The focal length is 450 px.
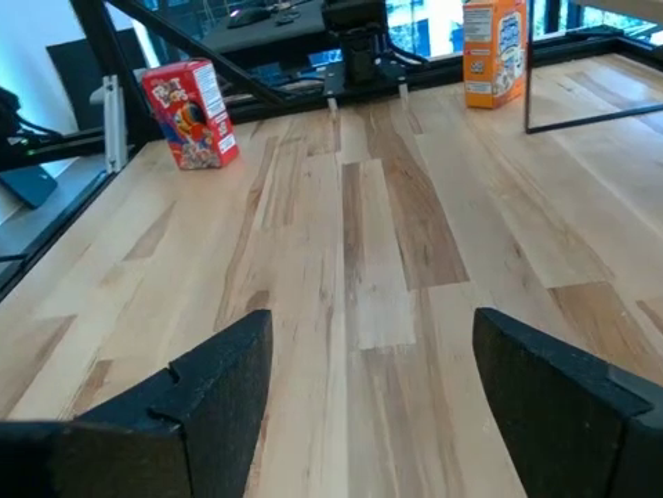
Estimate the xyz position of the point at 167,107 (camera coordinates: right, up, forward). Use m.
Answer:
(-0.200, 0.173, 0.545)

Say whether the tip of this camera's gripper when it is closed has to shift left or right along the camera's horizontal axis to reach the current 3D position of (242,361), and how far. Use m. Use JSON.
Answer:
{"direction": "left", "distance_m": 0.028}

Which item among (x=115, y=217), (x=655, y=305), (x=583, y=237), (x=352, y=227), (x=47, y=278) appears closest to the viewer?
(x=655, y=305)

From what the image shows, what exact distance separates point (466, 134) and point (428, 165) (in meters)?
0.08

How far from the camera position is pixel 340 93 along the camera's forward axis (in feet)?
2.20

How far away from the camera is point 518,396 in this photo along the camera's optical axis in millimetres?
84

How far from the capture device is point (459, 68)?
675 mm

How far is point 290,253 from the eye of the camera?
381 millimetres

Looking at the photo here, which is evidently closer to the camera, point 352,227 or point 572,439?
point 572,439

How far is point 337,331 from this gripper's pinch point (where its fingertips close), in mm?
190

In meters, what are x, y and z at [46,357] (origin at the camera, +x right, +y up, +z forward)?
(-0.211, -0.080, 0.330)

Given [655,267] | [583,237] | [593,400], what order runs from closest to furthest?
[593,400], [655,267], [583,237]

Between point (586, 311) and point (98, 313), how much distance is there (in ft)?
1.17

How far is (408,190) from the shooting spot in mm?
432

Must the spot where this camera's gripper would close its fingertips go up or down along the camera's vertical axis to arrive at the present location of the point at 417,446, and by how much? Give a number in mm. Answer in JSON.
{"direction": "down", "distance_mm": 78}

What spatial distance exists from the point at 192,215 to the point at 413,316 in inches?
11.23

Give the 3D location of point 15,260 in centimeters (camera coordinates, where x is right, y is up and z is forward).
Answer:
(-32.2, -1.2, 45.5)

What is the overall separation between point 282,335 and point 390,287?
83mm

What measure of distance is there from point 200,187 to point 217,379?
49.5 cm

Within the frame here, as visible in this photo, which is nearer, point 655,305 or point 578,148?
point 655,305

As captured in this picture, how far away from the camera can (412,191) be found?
0.43m

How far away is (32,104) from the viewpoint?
3.27 meters

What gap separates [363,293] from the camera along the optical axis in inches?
12.61

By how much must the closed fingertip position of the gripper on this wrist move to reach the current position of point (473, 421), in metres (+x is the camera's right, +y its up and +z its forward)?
(0.060, -0.068, 0.115)

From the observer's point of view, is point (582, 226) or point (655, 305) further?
point (582, 226)

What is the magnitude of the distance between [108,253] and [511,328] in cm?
43.8

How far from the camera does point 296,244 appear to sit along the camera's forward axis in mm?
392
